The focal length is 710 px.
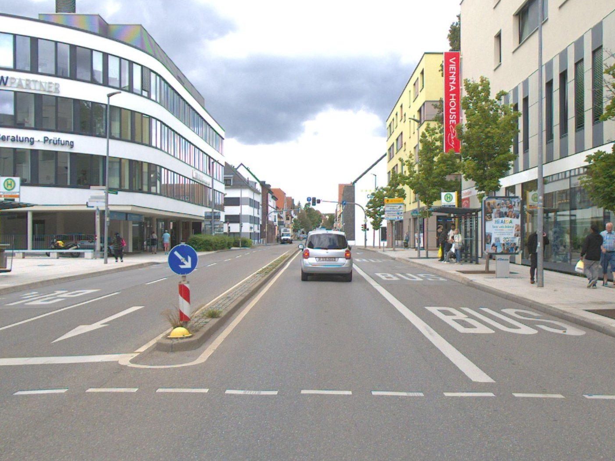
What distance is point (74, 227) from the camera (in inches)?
2205

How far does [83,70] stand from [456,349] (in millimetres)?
52761

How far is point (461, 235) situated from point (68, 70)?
32.7 metres

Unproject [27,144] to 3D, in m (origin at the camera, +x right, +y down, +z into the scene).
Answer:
(-18.98, -5.54, 49.20)

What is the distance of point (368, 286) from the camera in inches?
811

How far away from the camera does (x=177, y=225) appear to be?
7084cm

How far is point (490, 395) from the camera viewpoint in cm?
687

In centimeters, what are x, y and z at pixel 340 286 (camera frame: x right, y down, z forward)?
(96, 153, 2051)

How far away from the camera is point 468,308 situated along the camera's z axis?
585 inches

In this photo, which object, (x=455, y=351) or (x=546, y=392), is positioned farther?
(x=455, y=351)

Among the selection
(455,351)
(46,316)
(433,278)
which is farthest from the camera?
(433,278)

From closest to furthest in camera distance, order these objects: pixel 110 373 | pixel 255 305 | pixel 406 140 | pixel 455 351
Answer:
pixel 110 373
pixel 455 351
pixel 255 305
pixel 406 140

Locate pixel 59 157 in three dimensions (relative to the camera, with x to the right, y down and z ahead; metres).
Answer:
(-18.81, -5.32, 55.08)

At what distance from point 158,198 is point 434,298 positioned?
45764mm

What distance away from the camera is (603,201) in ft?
43.5

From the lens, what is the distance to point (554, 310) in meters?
14.1

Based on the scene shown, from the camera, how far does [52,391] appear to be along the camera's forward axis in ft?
23.2

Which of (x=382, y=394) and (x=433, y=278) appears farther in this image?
(x=433, y=278)

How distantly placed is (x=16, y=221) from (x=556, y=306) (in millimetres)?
50684

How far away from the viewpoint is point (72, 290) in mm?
20870

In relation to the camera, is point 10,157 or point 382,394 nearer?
point 382,394

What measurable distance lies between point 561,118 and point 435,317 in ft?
49.6

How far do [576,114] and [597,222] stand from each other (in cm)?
644
